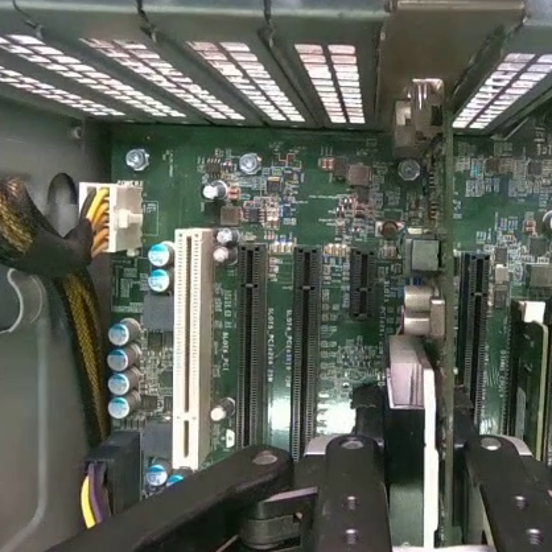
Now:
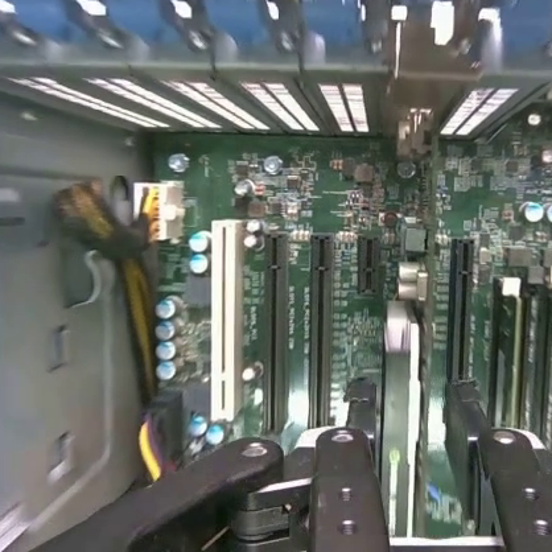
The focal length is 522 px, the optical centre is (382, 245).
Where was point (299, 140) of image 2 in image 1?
[281, 134]
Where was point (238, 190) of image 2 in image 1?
[208, 193]
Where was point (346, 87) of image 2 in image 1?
[335, 57]
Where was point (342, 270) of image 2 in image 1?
[332, 289]
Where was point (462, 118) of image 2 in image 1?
[483, 103]
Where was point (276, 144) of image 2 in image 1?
[254, 138]
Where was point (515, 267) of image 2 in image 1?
[537, 288]
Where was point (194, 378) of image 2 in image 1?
[154, 416]
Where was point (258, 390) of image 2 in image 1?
[229, 431]
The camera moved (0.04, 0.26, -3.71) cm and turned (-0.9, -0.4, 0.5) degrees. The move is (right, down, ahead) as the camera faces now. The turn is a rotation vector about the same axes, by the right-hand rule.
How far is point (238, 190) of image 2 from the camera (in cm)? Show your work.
Match in image 1: (208, 193)
Lens distortion: small
With the camera's turn undone = (208, 193) rotated by (0.9, 0.4, -0.5) degrees = (211, 186)
Shift in x = 211 - 238 = -27 px
Pixels from centre = 211 - 382 = -171 px
Depth = (focal length * move right - pixels from centre * move ahead) / shift = (522 * 0.04 - (-171) * (-3.71)) / (-27) = (20.88 - 634.41) / (-27) = -613.53 / (-27) = 22.7 cm
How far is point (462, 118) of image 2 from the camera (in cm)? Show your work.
Match in image 1: (483, 103)
Lens distortion: small
With the camera's turn undone = (483, 103) rotated by (0.9, 0.4, -0.5) degrees = (486, 93)
Shift in y = 93 - 118 = -25 px
Pixels from centre = 93 - 245 = -152 px
Depth = (focal length * move down - pixels from centre * move ahead) / shift = (522 * 0.26 - (-152) * (-3.71)) / (-25) = (135.72 - 563.92) / (-25) = -428.2 / (-25) = 17.1 cm
